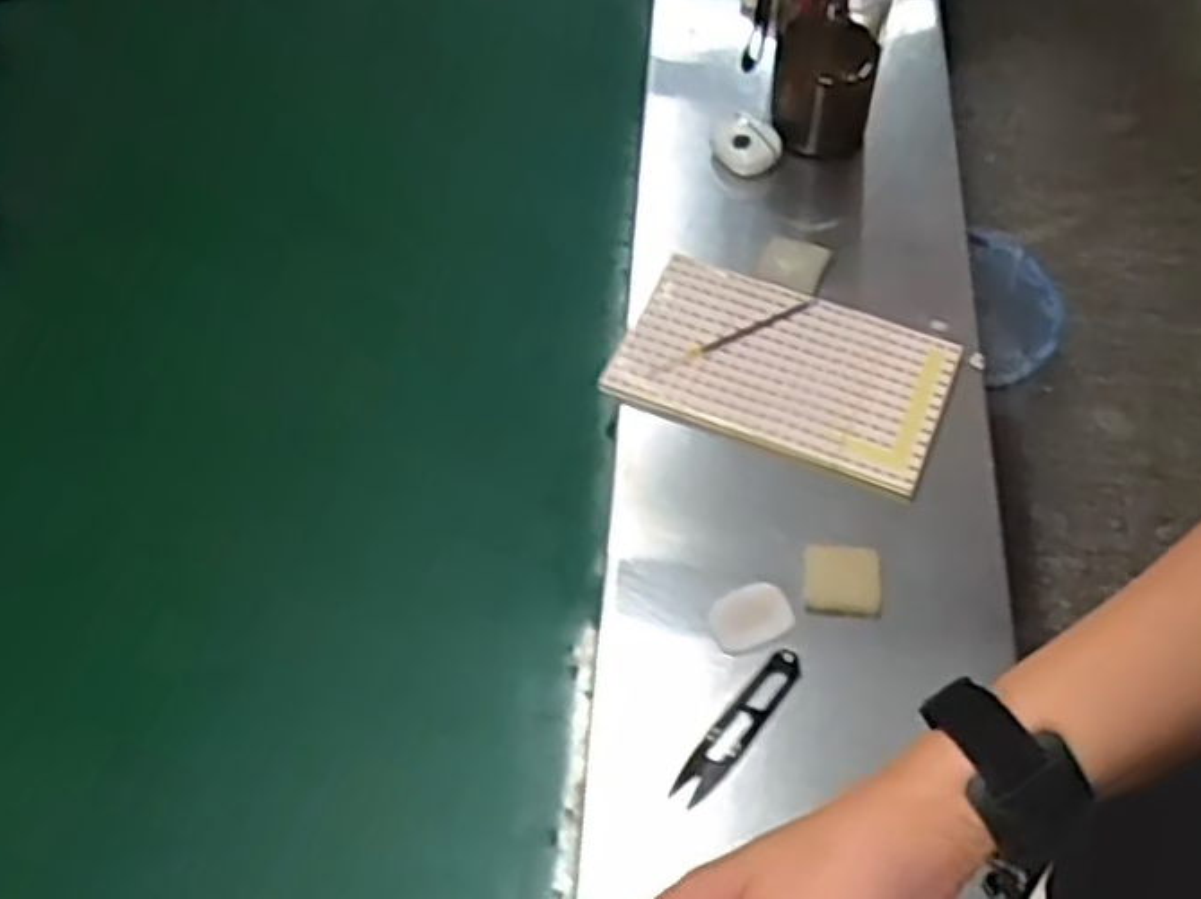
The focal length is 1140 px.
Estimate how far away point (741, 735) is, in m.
0.629
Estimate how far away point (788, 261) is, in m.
0.797
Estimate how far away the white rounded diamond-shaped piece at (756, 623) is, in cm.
66.2
